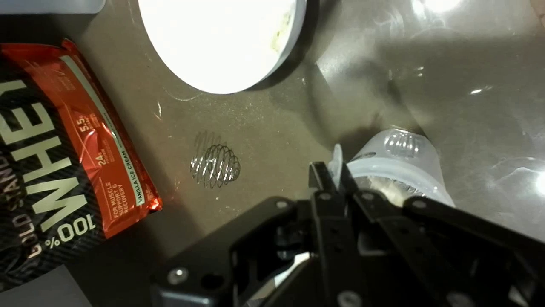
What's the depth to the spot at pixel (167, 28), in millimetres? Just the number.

306

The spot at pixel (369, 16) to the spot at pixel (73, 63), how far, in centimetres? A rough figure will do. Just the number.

40

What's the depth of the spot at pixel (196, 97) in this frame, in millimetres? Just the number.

399

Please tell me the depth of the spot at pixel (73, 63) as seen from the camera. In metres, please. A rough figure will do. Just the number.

0.44

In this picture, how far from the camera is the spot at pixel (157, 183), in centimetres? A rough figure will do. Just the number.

49

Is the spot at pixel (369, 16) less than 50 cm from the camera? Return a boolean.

true

